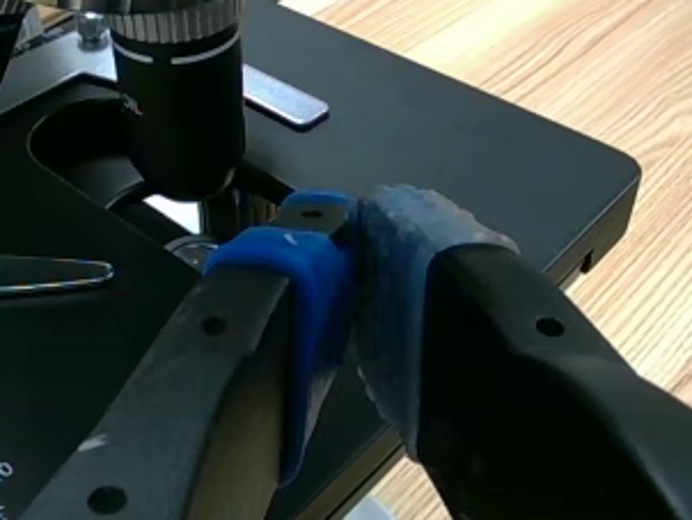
Say whether the microscope stage at <512, 166> sits closer to the lens than the spot at <189, 278> does. Answer yes or no.
No.

Can you estimate how far the spot at <44, 223> is from the microscope stage at <512, 166>? Use cm. No need to be exact.
I'd say 9cm.

Measure how far the spot at <189, 278> and the spot at <264, 266> are from each other. Use cm. No need to be exact.
Around 5cm.

Tell me if the spot at <688, 358> is beyond 20cm from the camera. Answer yes or no.
Yes.

